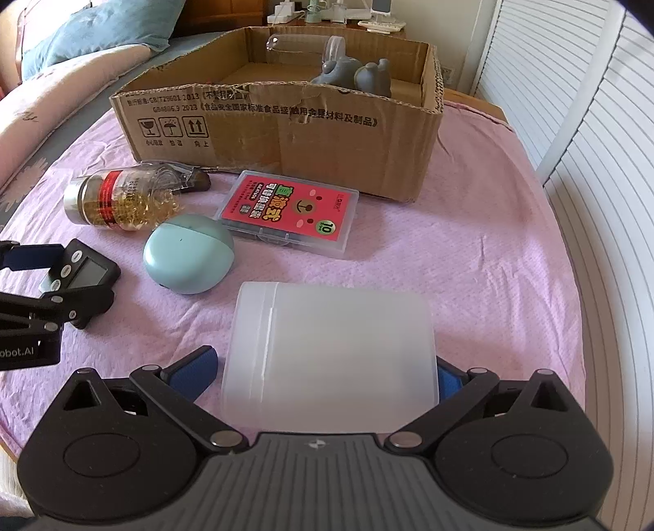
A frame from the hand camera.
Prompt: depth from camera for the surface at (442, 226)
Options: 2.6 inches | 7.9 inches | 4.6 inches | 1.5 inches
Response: 7.9 inches

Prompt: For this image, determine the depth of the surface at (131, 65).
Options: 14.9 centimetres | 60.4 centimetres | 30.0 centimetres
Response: 60.4 centimetres

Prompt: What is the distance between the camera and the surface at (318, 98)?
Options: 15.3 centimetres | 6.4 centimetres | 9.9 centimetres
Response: 15.3 centimetres

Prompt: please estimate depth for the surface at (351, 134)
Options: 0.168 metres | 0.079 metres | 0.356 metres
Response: 0.168 metres

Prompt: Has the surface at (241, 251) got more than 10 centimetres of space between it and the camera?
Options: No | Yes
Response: Yes

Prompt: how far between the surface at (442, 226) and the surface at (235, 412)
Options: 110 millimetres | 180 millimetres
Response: 180 millimetres

